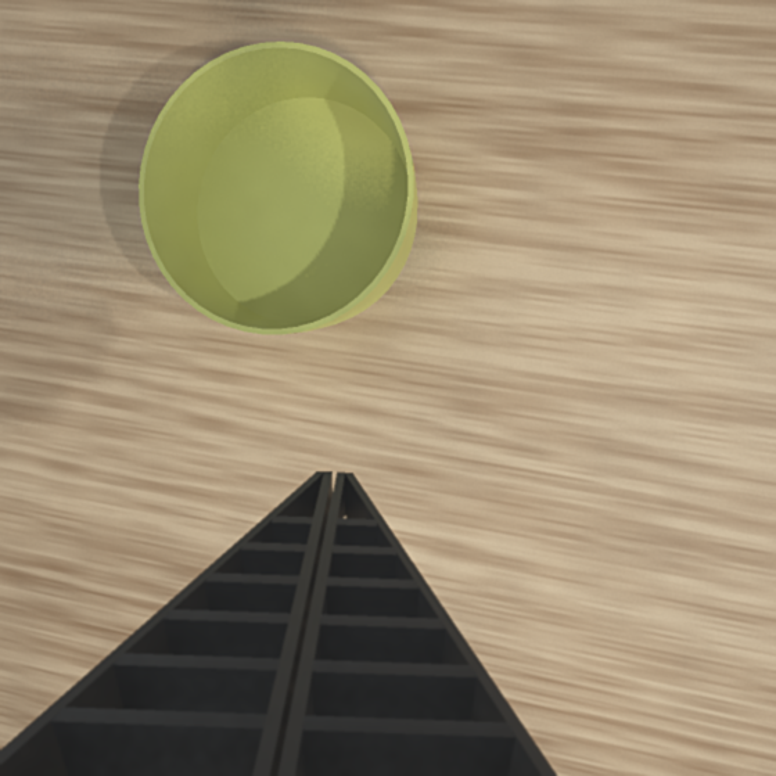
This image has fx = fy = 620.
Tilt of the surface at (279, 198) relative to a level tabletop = 0 degrees
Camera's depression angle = 80 degrees
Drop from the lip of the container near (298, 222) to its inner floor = 3.7 centimeters
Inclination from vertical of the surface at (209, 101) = 4 degrees
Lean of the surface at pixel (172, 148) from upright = 4 degrees
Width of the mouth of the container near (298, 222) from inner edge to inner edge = 9.8 centimeters
